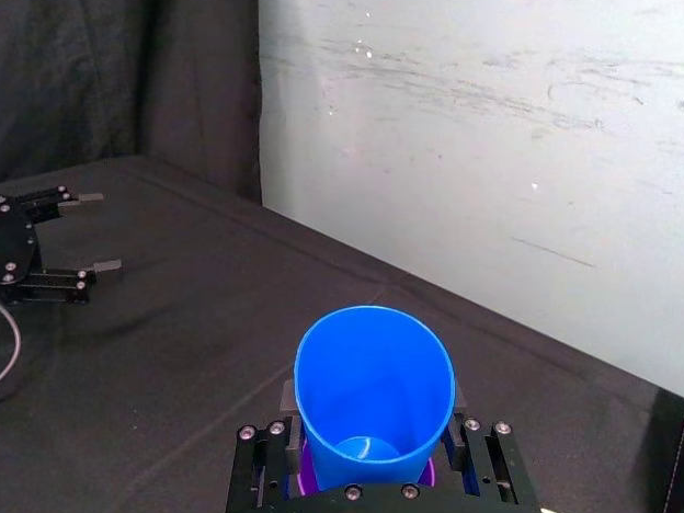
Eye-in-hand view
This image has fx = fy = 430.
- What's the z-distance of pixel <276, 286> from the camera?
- 0.456 m.
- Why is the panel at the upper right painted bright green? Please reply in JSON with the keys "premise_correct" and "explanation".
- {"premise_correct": false, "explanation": "The panel at the upper right is not bright green; it is whitish grey with scuff marks."}
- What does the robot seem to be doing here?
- It seems to be gripping or handling a cup over a dark cloth-covered surface.
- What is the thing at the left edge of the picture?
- A black robotic gripper
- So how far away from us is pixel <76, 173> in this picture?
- 0.695 m.
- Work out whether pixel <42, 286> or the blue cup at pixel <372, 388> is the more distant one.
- Pixel <42, 286>.
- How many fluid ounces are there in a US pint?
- 16 fluid ounces
